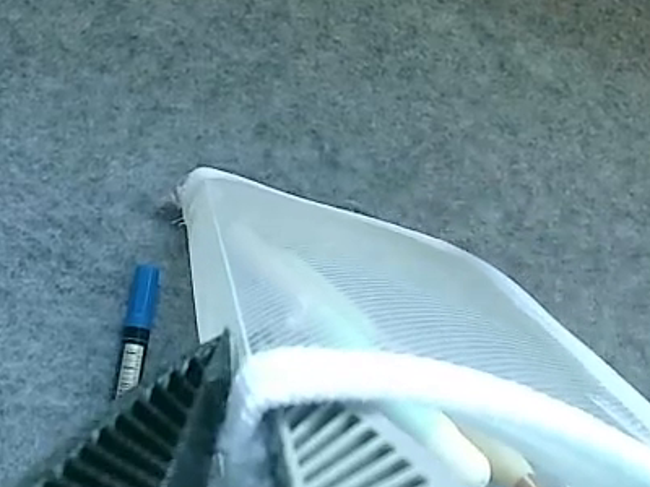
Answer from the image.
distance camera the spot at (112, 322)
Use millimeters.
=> 293mm
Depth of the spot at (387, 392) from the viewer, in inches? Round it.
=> 4in
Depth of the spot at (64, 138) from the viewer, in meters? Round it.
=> 0.31m
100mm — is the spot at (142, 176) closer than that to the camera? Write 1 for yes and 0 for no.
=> 0
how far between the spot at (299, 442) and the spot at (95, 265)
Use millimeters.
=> 217mm
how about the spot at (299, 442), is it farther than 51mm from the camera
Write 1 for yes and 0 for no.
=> 1
